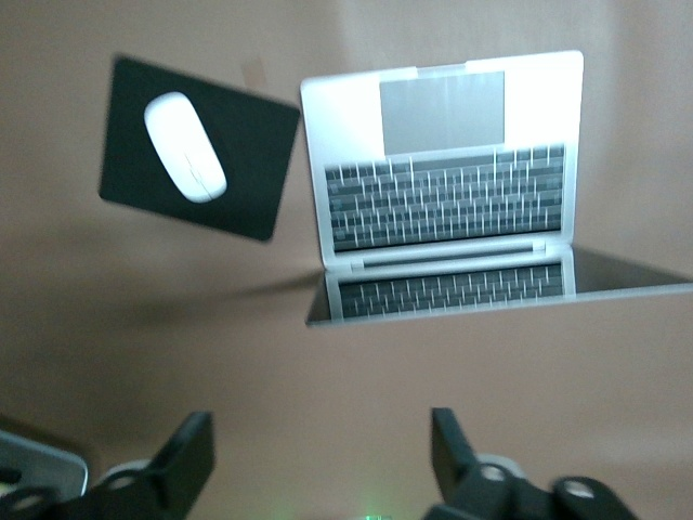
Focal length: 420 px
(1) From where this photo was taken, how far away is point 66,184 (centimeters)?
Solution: 47.8 centimeters or so.
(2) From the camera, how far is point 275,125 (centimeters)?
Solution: Maybe 46.1 centimeters.
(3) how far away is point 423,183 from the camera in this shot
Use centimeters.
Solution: Roughly 47.8 centimeters from the viewpoint.
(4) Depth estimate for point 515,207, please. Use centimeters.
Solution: Roughly 48.8 centimeters.
